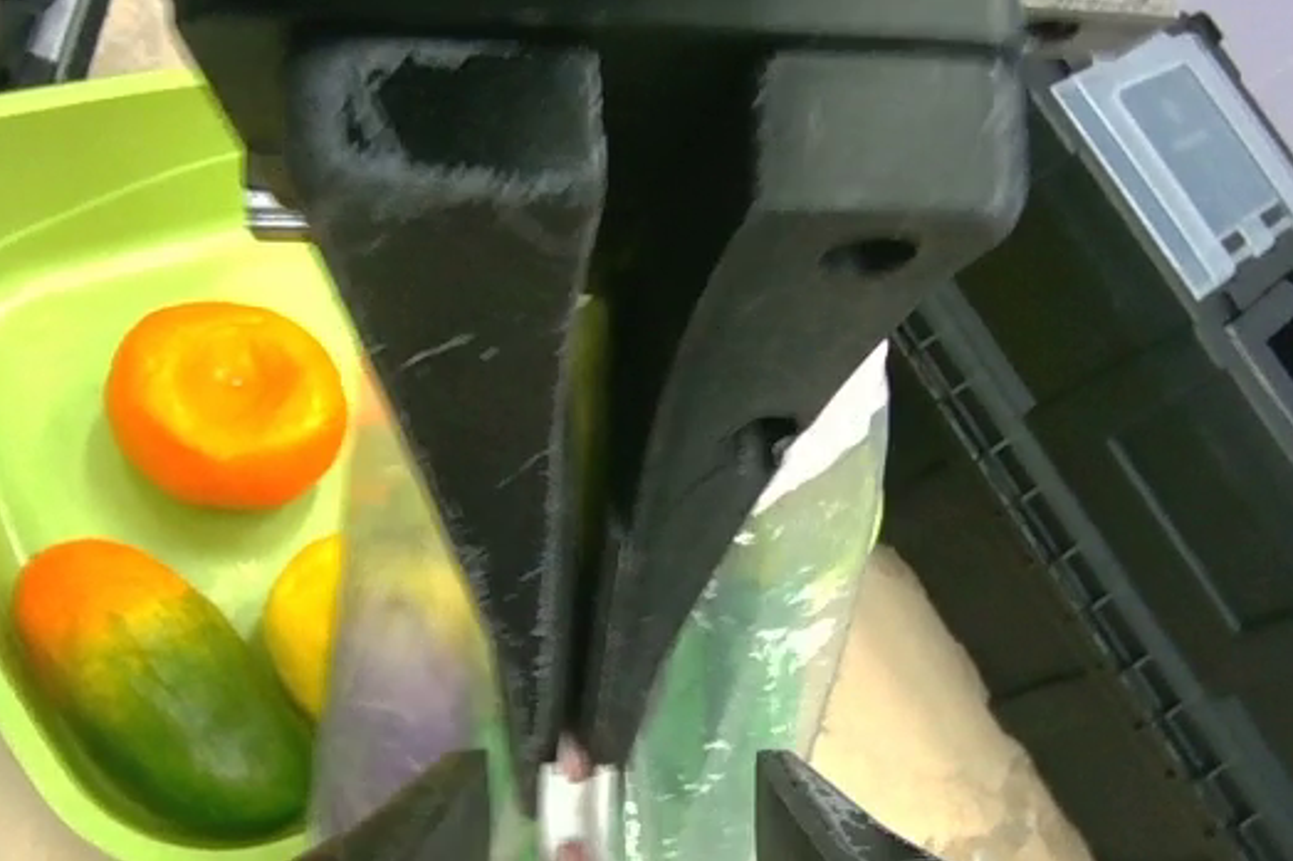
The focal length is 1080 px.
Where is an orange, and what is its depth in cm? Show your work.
Pixel: (228, 404)
Edges: (226, 303), (226, 508)
Size in the image = 508 - 303 = 205 px
Physical size ≈ 7.6 cm
Distance = focal length * physical size / size in the image = 1080 * 7.6 / 205 = 40.0 cm
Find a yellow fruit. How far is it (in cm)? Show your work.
Pixel: (307, 585)
Edges: (291, 693), (308, 546)
Size in the image = sqrt((308 - 291)^2 + (693 - 546)^2) = 148 px
Physical size ≈ 5.3 cm
Distance = focal length * physical size / size in the image = 1080 * 5.3 / 148 = 38.7 cm
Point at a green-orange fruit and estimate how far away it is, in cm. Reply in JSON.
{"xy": [176, 721], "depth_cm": 33.2}
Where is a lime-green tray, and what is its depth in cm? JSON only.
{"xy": [38, 214], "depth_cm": 40.4}
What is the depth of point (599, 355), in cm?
10.9
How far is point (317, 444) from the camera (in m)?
0.395
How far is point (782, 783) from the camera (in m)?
0.124
